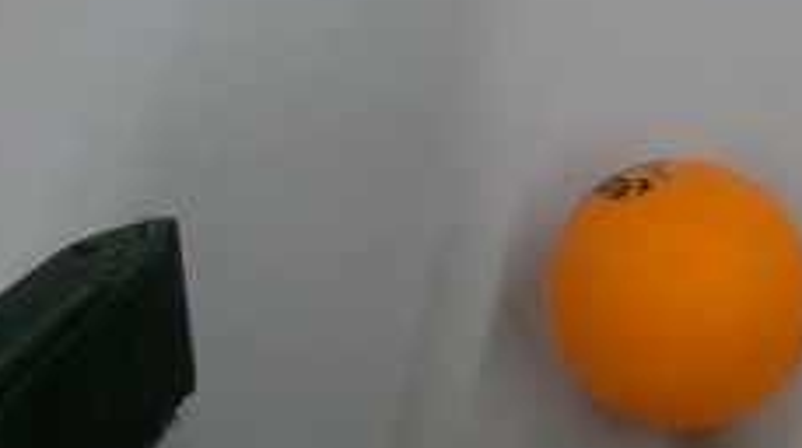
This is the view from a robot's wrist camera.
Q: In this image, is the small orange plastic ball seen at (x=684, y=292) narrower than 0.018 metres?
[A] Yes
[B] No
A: [B]
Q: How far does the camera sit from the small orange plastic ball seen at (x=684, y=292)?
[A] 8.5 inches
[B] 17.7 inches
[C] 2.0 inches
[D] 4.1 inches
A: [D]
